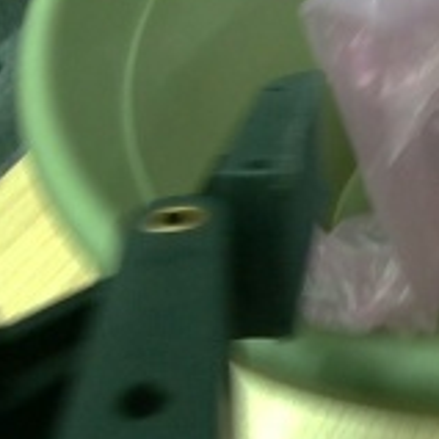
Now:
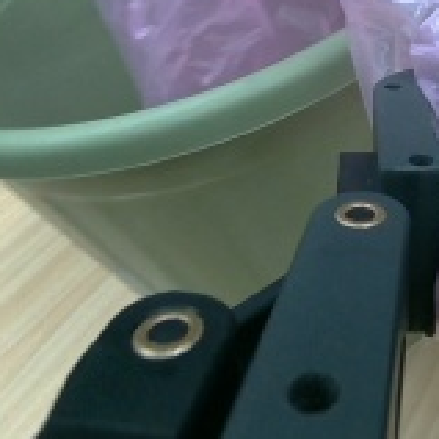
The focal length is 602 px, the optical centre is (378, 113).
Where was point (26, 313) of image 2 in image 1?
hidden
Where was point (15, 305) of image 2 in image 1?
hidden
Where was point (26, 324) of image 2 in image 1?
hidden
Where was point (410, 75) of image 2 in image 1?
out of view
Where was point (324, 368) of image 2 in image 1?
on the gripper
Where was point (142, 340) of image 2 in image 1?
on the gripper
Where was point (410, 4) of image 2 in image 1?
out of view
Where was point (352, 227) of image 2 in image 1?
on the gripper
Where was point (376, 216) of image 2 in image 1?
on the gripper
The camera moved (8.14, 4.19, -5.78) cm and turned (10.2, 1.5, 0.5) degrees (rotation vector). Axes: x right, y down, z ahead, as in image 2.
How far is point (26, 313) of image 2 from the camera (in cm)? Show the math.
Same point in image 1: hidden, so can't triangulate
Depth ≈ 34.2 cm
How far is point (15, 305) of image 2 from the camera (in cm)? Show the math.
Same point in image 1: hidden, so can't triangulate
Depth ≈ 34.6 cm
